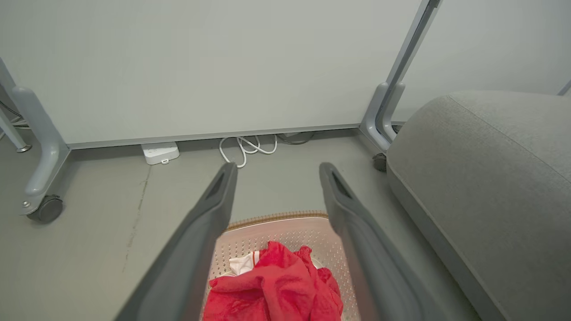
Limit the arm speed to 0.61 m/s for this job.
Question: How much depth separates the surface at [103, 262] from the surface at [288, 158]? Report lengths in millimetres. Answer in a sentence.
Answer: Relative to the surface at [103, 262], the surface at [288, 158] is further back by 313 mm.

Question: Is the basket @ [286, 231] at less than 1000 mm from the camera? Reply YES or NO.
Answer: YES

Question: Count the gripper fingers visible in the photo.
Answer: Two

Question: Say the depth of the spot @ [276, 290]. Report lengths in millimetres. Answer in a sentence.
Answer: The spot @ [276, 290] sits 291 mm from the camera.

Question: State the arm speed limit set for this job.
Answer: The arm speed limit is 0.61 m/s.

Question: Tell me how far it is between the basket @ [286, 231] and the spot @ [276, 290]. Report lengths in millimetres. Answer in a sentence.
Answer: The real-world distance between the basket @ [286, 231] and the spot @ [276, 290] is approximately 135 mm.

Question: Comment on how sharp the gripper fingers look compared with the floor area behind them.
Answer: The fingers look blurrier

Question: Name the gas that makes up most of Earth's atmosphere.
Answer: Nitrogen

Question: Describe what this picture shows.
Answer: A gripper is held over a basket containing red fabric, on a grey floor with a white panel on wheeled legs behind it and a grey upholstered piece of furniture to the right.

